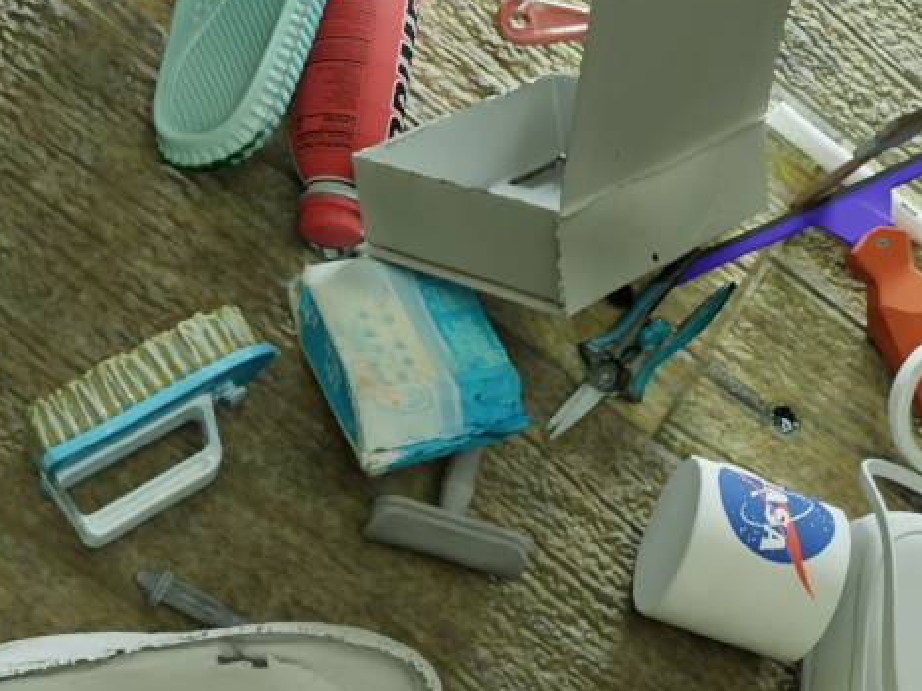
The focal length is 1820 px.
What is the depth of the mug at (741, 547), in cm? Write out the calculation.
Edge pixels: (646, 524), (841, 592)
True span parallel to the image plane ≈ 11.6 cm
Span in the image = √((841 - 646)² + (592 - 524)²) = 207 px
Depth = focal length · true span / span in the image = 1820 · 11.6 / 207 = 102.0 cm
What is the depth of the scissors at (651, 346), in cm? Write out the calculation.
Edge pixels: (689, 264), (546, 423)
True span parallel to the image plane ≈ 12.4 cm
Span in the image = √((689 - 546)² + (423 - 264)²) = 214 px
Depth = focal length · true span / span in the image = 1820 · 12.4 / 214 = 105.5 cm
